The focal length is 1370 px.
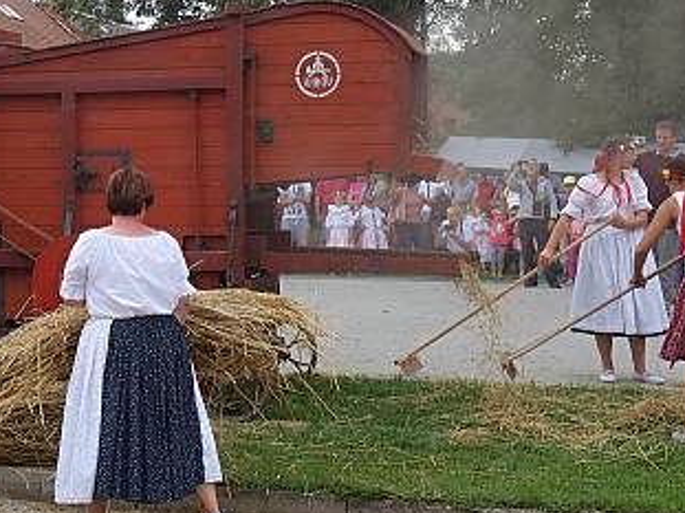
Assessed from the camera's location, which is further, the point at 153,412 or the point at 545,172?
the point at 545,172

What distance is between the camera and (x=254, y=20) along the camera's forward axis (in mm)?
8814

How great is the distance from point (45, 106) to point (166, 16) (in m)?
21.4

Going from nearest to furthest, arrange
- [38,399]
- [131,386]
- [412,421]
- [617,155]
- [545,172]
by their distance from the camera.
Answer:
[131,386] < [38,399] < [412,421] < [617,155] < [545,172]

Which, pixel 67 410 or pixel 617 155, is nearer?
pixel 67 410

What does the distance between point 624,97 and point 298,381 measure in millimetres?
27398

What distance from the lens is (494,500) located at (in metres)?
6.42

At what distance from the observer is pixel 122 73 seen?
9.11m

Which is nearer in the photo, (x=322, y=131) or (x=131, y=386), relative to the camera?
(x=131, y=386)

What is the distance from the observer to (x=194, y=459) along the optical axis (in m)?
5.95

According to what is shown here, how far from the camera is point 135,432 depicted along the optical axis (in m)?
5.87

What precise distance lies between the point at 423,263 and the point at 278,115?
1336mm

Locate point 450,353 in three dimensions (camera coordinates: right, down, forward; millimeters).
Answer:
(898, 816, 12016)

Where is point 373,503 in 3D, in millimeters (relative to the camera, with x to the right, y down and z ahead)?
(130, 1127, 6472)

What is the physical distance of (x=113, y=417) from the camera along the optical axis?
587 cm

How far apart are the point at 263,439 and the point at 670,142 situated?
224 inches

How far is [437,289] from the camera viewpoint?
64.9 feet

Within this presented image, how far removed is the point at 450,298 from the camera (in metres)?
17.9

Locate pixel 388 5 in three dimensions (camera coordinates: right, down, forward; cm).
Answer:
(102, -555, 3044)

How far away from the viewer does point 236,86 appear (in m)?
8.80

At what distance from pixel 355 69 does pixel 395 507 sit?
318 cm

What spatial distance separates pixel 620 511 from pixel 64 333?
2.86 metres

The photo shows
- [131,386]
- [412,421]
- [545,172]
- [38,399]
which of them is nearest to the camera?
[131,386]
